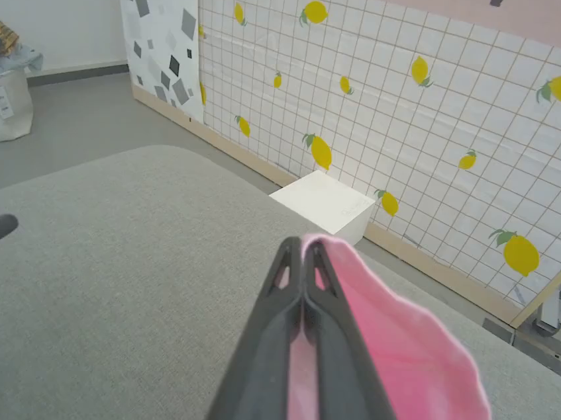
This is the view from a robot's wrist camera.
The 3D distance between the surface at (x=439, y=165) and the surface at (x=387, y=49) comes to 0.30 m.
Measured from the camera, the surface at (x=439, y=165) sits behind the surface at (x=180, y=176) by 0.24 m.
From where the picture was taken, the surface at (x=453, y=161) is about 0.75 m away.
In this image, the depth of the surface at (x=387, y=49) is roughly 0.75 m.
The distance from the camera to the surface at (x=281, y=206) is 0.52 m.
